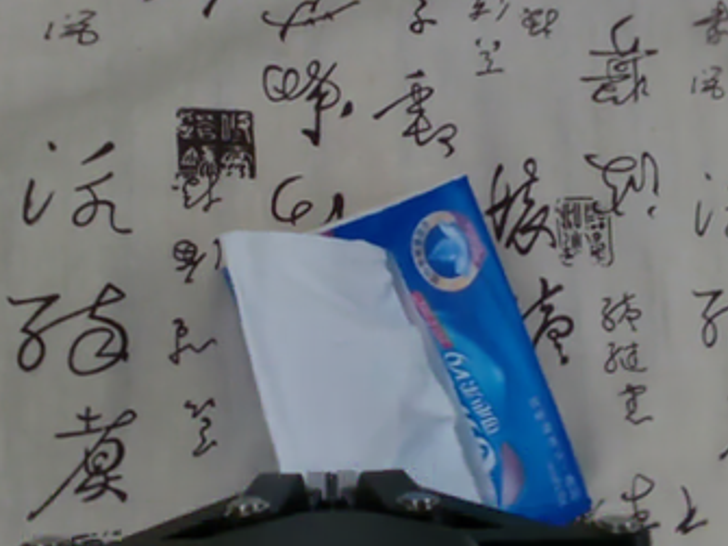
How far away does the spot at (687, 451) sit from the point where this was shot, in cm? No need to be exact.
45 cm.

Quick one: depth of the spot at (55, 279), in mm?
354 mm.

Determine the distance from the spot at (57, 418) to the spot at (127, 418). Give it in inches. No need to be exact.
1 in.

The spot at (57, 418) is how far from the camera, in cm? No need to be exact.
35 cm.

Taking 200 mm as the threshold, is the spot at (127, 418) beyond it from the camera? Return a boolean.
True

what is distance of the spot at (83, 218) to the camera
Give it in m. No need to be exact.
0.36 m.

